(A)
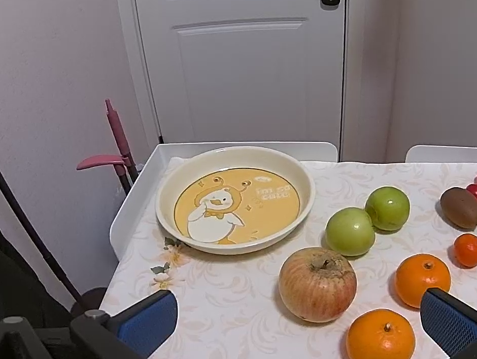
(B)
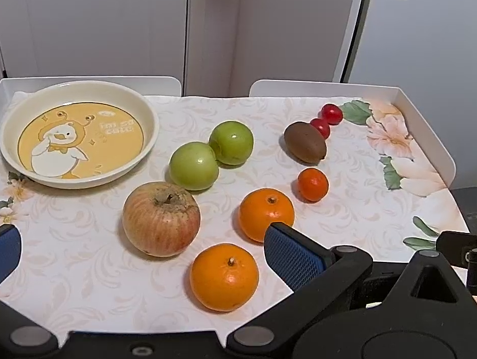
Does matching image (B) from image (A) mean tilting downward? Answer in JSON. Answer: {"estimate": "yes"}
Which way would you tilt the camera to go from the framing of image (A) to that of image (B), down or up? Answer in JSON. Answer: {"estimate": "down"}
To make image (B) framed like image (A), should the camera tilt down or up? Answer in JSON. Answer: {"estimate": "up"}
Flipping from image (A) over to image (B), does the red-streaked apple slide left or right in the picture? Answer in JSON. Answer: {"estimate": "left"}
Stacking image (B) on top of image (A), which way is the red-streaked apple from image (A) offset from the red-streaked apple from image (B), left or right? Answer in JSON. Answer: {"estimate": "right"}
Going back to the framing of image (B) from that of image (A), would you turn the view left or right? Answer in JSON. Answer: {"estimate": "right"}
